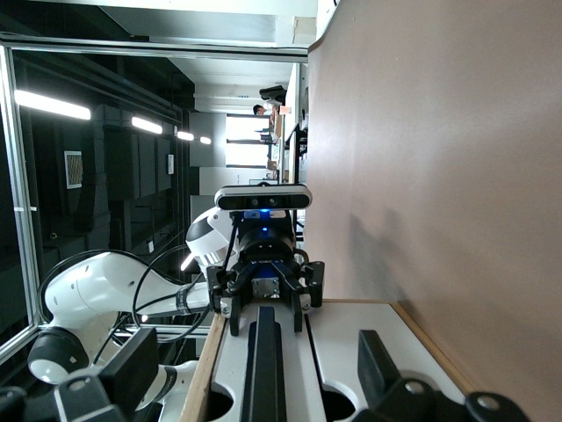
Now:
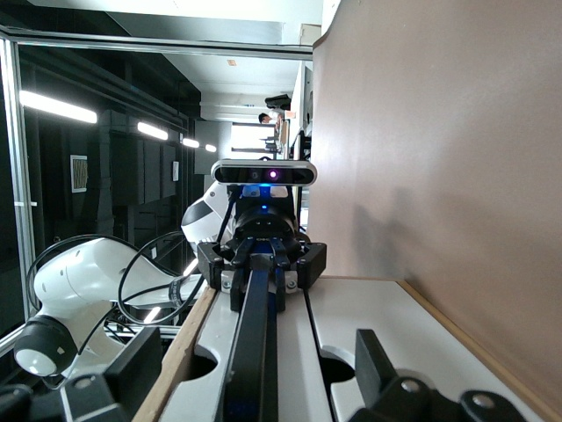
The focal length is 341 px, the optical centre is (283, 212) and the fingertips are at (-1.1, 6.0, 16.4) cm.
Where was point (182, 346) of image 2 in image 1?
[201, 386]
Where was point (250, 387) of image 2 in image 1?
out of view
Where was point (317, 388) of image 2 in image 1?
out of view
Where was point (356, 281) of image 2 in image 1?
[352, 305]
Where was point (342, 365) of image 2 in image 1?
[341, 398]
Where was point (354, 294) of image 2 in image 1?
[351, 319]
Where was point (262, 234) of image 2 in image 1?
[264, 256]
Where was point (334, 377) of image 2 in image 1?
[334, 413]
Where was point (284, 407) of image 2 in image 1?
out of view
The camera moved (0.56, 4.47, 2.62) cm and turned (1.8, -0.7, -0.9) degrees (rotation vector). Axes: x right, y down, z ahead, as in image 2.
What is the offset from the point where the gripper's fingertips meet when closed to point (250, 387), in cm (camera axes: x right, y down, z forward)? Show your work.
In image 1: out of view, so can't triangulate
Depth ≈ 12.5 cm
Right of the camera = (x − centre x) × depth ÷ focal length = (250 − 283) × 12.5 ÷ 341 = -1.2 cm
Down from the camera = (y − centre y) × depth ÷ focal length = (387 − 212) × 12.5 ÷ 341 = 6.4 cm
From the fingertips = (right, down, depth) − fingertips = (-1.2, 6.4, 12.5) − (-1.1, 6.0, 16.4) = (-0.1, 0.4, -3.9) cm
If I closed now, would that point be between the fingertips? maybe
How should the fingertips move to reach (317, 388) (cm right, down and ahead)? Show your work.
In image 1: out of view, so can't triangulate
Depth ≈ 17.7 cm
Right of the camera = (x − centre x) × depth ÷ focal length = (317 − 283) × 17.7 ÷ 341 = 1.8 cm
Down from the camera = (y − centre y) × depth ÷ focal length = (388 − 212) × 17.7 ÷ 341 = 9.1 cm
From the fingertips = (right, down, depth) − fingertips = (1.8, 9.1, 17.7) − (-1.1, 6.0, 16.4) = (2.9, 3.1, 1.3) cm
If I closed now, would that point be between the fingertips? no
